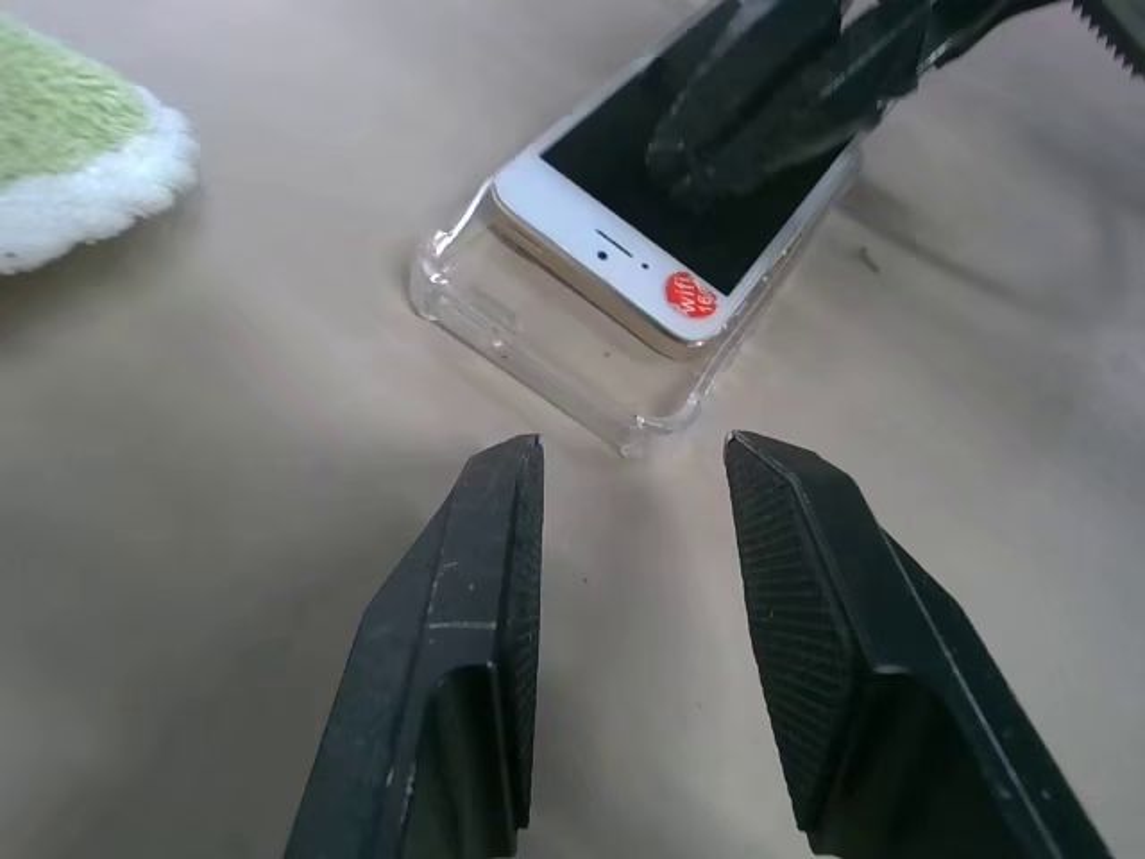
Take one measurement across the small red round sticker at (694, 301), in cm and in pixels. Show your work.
Real size ≈ 1.0 cm
Opposite edges: (668, 280), (709, 314)
Size in pixels = sqrt((709 - 668)^2 + (314 - 280)^2) = 53 px
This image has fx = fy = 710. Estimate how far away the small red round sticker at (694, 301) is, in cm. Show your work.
Depth = focal length * real size / size in pixels = 710 * 1.0 / 53 = 13.4 cm
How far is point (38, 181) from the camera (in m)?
0.098
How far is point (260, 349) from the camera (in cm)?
11.7
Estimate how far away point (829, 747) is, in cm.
6.5
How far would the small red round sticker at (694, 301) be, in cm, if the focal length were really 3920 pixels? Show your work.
Depth = focal length * real size / size in pixels = 3920 * 1.0 / 53 = 74.0 cm
